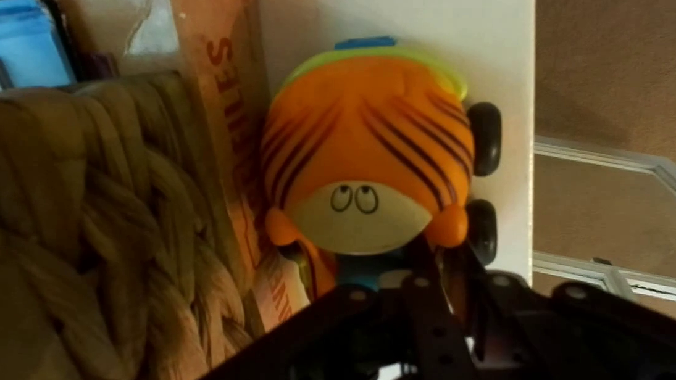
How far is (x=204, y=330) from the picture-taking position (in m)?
0.144

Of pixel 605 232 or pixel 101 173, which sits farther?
pixel 605 232

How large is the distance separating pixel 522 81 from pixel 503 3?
0.031 meters

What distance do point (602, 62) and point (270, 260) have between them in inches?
45.92

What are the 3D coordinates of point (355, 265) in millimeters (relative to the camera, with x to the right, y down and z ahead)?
(6, 26, 153)

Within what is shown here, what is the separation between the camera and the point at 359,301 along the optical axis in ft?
0.380

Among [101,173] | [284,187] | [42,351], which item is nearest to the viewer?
[42,351]

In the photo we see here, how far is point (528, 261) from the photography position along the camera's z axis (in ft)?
0.698

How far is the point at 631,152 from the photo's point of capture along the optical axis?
3.497ft

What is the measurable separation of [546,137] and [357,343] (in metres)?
1.127

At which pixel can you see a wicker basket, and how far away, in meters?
[82, 255], 0.106 meters

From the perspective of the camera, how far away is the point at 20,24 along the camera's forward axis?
0.153 m

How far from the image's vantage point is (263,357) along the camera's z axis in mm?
96

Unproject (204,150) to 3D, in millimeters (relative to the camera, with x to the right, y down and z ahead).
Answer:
(-44, -13, 151)

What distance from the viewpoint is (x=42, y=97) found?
0.103m

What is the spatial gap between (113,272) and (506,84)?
155 millimetres

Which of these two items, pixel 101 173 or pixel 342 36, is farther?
pixel 342 36

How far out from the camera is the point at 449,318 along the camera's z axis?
101mm
